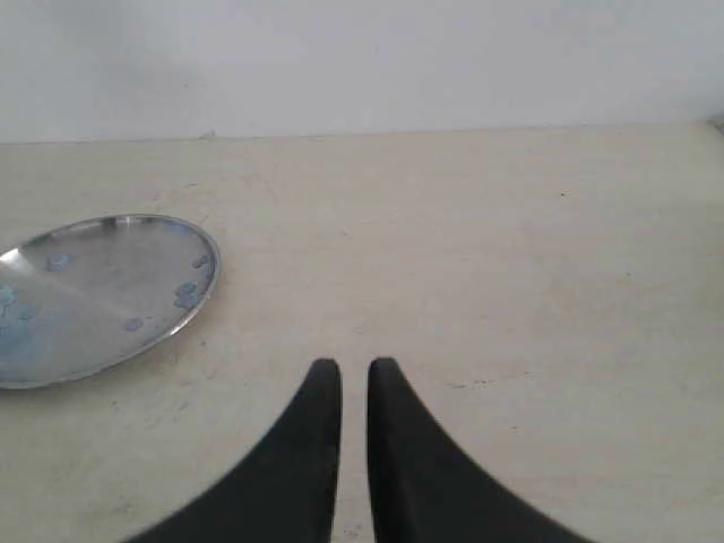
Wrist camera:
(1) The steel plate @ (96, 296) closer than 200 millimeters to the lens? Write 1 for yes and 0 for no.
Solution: 0
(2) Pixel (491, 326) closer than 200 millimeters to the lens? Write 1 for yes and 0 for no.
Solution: 0
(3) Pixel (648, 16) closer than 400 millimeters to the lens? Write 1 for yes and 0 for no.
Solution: 0
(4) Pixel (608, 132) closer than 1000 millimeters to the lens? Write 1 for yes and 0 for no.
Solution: 1
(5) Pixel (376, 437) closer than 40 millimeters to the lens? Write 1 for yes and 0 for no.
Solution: 0
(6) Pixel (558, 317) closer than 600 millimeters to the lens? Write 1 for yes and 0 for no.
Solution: 1
